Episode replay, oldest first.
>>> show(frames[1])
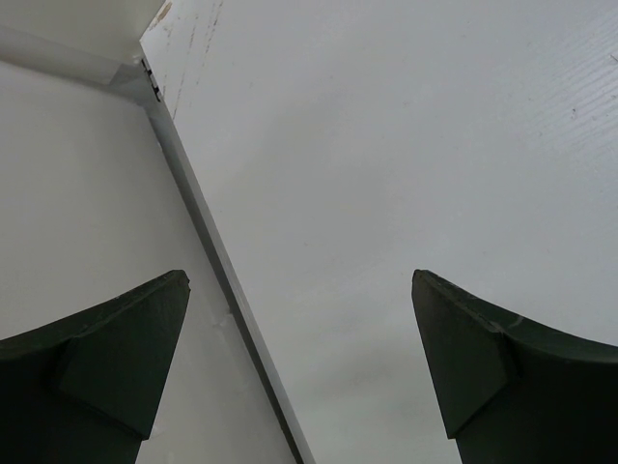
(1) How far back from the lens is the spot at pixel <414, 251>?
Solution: ~30.6 centimeters
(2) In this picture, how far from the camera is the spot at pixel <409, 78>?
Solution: ~29.8 centimeters
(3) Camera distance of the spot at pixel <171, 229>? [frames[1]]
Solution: ~50.5 centimeters
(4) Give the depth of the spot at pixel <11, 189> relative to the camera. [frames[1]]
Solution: ~37.4 centimeters
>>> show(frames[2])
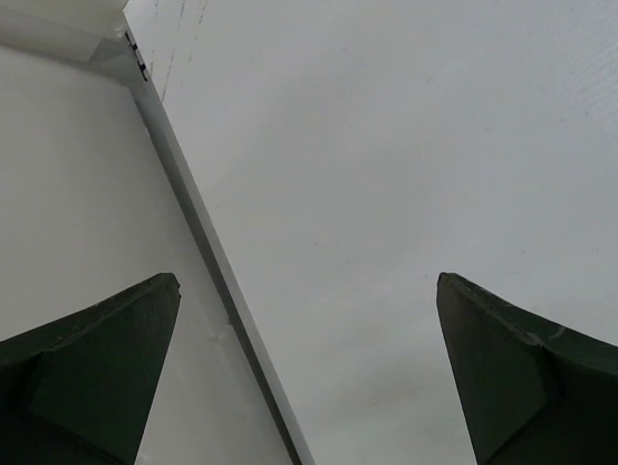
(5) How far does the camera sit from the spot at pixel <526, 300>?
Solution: ~27.2 centimeters
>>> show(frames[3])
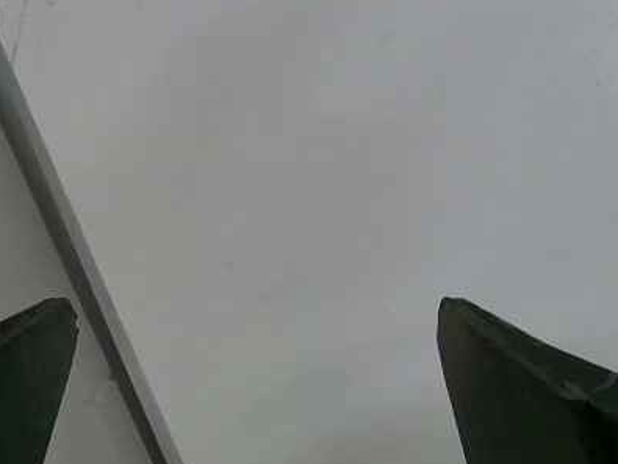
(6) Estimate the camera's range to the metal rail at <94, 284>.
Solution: ~43.0 centimeters
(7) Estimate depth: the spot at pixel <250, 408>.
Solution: ~36.1 centimeters
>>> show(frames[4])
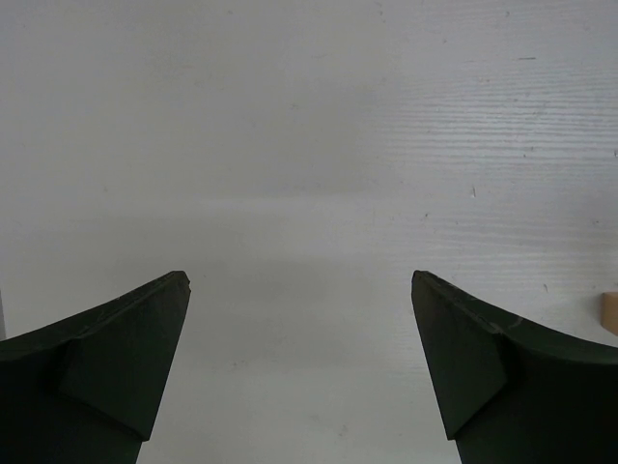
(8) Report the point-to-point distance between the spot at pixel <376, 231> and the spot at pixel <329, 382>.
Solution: ~11.8 centimeters
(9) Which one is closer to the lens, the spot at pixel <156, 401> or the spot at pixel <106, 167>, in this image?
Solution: The spot at pixel <156, 401>
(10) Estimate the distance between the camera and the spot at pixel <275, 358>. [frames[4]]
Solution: ~28.2 centimeters
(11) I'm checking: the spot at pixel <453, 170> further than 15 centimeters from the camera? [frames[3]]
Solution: Yep
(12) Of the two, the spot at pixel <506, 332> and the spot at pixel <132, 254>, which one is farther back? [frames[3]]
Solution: The spot at pixel <132, 254>
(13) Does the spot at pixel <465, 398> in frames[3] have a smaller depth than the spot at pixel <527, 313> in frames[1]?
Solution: Yep
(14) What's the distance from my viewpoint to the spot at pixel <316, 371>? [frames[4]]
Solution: ~27.9 centimeters
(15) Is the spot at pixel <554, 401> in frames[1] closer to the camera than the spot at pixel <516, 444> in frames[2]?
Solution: Yep
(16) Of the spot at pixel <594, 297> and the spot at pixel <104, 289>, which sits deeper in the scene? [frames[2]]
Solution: The spot at pixel <104, 289>
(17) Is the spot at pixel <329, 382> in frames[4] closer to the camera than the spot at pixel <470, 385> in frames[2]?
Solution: Nope
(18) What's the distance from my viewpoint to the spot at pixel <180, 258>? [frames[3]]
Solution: ~37.9 centimeters
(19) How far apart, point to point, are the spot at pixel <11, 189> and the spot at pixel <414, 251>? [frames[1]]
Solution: ~39.4 centimeters
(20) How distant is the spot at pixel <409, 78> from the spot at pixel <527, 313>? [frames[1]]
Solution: ~19.7 centimeters
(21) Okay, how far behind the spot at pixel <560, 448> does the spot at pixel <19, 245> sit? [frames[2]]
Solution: ~31.2 centimeters
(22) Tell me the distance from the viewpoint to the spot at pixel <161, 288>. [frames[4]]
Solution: ~12.7 centimeters
